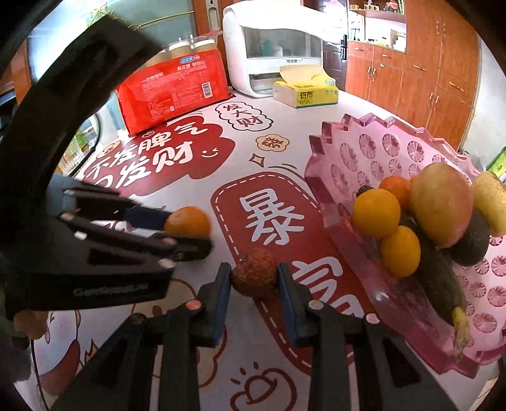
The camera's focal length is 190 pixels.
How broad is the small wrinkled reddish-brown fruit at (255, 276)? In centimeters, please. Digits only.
2.7
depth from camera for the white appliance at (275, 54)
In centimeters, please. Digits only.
34.4
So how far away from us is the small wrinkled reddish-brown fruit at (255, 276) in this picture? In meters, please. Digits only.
0.106
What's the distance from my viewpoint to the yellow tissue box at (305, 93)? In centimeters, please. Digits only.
34.2
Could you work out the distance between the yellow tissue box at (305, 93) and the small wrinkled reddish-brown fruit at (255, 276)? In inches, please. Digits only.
15.6
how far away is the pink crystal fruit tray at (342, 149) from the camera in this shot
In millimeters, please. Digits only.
156
